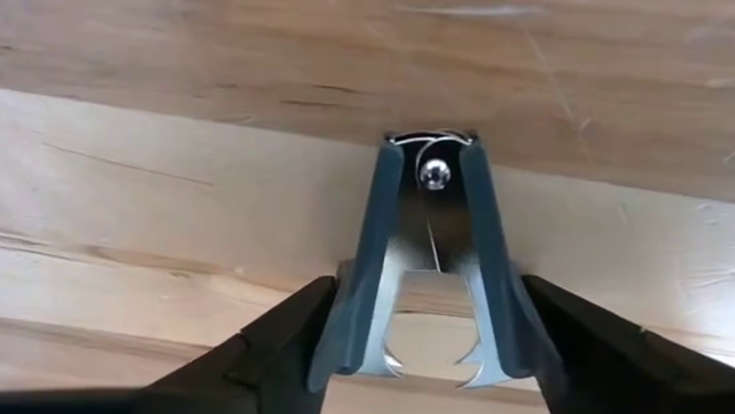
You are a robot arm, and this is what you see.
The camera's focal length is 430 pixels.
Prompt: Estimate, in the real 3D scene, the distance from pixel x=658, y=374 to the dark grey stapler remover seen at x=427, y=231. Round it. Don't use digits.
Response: four centimetres

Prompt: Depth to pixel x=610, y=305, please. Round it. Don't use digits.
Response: ten centimetres

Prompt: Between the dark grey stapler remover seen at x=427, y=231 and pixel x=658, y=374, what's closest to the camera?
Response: pixel x=658, y=374

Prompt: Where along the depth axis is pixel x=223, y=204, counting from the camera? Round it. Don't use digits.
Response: ten centimetres

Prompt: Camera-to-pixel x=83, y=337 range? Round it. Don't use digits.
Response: fifteen centimetres

